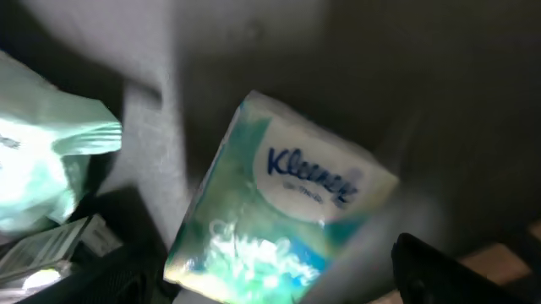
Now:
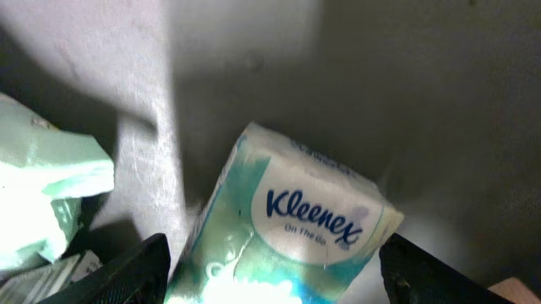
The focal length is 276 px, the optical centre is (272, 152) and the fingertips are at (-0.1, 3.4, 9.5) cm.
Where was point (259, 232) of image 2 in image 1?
[260, 190]
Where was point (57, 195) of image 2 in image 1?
[67, 152]
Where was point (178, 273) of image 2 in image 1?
[183, 233]
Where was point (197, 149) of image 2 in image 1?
[200, 117]
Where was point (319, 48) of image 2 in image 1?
[321, 20]
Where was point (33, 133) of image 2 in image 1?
[43, 94]
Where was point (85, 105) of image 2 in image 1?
[92, 72]
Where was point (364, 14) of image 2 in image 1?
out of view
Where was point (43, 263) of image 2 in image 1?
[52, 226]
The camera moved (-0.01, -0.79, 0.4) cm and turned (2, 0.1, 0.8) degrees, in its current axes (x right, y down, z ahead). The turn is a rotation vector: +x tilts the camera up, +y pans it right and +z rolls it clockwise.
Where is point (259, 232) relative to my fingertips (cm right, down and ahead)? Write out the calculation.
Same point in image 1: (260, 190)
Lens distortion: small
Without the rotation = (260, 190) rotated by (-2, -0.1, -0.8) degrees = (260, 200)
Parallax in y = 200 - 232 = -32 px
Pixels from centre = 200 - 152 = 48 px
Depth = (focal length × move down - pixels from centre × move ahead) / parallax = (276 × (-0.79) - 48 × 0.4) / (-32) = (-218.04 - 19.2) / (-32) = -237.24 / (-32) = 7.4 cm
Right of the camera = (x - centre x) × depth / focal length = (259 - 272) × 7.4 / 276 = -0.3 cm
Down from the camera = (y - centre y) × depth / focal length = (232 - 152) × 7.4 / 276 = 2.1 cm
From the fingertips = (right, down, depth) - fingertips = (-0.3, 2.1, 7.4) - (-0.1, 3.4, 9.5) = (-0.2, -1.3, -2.1) cm
Would closing now pinch that exact spot? no
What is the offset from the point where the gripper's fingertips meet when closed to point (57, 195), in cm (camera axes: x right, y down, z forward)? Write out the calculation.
Same point in image 1: (67, 152)
Lens distortion: small
Without the rotation = (67, 152) rotated by (-2, -0.1, -0.8) degrees = (66, 165)
Parallax in y = 165 - 195 = -30 px
Pixels from centre = 165 - 152 = 13 px
Depth = (focal length × move down - pixels from centre × move ahead) / parallax = (276 × (-0.79) - 13 × 0.4) / (-30) = (-218.04 - 5.2) / (-30) = -223.24 / (-30) = 7.4 cm
Right of the camera = (x - centre x) × depth / focal length = (57 - 272) × 7.4 / 276 = -5.8 cm
Down from the camera = (y - centre y) × depth / focal length = (195 - 152) × 7.4 / 276 = 1.2 cm
From the fingertips = (right, down, depth) - fingertips = (-5.8, 1.2, 7.4) - (-0.1, 3.4, 9.5) = (-5.7, -2.2, -2.1) cm
Would closing now pinch that exact spot? no
